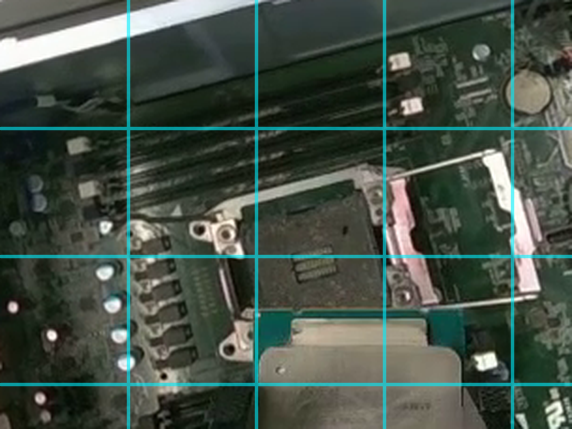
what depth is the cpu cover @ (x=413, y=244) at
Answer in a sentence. Judging by eye, the cpu cover @ (x=413, y=244) is 0.332 meters from the camera.
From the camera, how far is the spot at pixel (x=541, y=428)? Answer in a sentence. The distance from the camera to the spot at pixel (x=541, y=428) is 0.340 meters.
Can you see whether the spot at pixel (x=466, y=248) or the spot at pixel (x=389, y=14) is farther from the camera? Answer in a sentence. Of the spot at pixel (x=466, y=248) and the spot at pixel (x=389, y=14), the one farther from the camera is the spot at pixel (x=466, y=248).
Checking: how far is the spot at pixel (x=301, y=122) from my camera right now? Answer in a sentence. Measured from the camera, the spot at pixel (x=301, y=122) is 0.339 meters away.
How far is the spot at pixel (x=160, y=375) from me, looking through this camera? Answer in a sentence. From where the picture was taken, the spot at pixel (x=160, y=375) is about 0.349 meters away.
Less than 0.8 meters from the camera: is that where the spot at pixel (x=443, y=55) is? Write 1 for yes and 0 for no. 1
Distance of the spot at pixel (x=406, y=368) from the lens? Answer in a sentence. The range from the camera to the spot at pixel (x=406, y=368) is 0.160 meters.
